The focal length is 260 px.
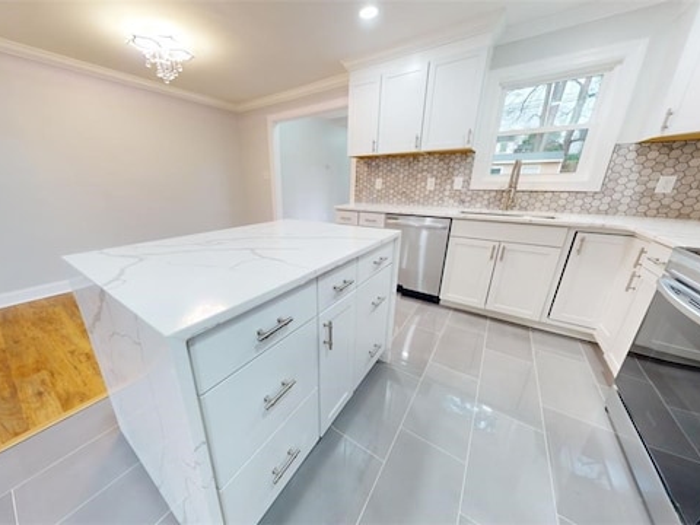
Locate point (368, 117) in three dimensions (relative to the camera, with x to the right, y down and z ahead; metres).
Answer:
(0.13, -1.44, 2.66)

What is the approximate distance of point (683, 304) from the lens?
3.74 ft

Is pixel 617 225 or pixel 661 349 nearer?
pixel 661 349

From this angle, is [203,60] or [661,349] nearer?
[661,349]

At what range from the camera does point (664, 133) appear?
1.88 metres

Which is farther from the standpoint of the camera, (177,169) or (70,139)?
(177,169)

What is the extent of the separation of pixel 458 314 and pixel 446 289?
233mm

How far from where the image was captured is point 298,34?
6.73ft

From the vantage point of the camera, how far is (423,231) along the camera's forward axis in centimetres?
246

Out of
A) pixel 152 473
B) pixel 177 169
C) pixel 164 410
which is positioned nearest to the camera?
pixel 164 410

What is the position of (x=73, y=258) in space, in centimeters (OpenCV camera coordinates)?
(-109, -1, 90)

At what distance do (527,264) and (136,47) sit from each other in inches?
141

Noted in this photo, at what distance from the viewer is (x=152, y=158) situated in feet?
9.68

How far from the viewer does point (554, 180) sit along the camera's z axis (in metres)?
2.42

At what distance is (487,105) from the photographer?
2481mm

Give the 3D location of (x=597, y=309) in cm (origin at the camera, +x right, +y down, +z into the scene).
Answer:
(167, 33, 206)

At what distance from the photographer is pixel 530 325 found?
232 cm

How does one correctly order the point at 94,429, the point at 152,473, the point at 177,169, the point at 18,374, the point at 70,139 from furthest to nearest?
1. the point at 177,169
2. the point at 70,139
3. the point at 18,374
4. the point at 94,429
5. the point at 152,473

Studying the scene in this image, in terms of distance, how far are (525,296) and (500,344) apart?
454 mm

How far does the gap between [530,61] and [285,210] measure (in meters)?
3.59

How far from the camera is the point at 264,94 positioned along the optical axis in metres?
3.32

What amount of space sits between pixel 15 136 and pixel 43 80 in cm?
58

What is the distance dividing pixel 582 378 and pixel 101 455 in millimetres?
2590
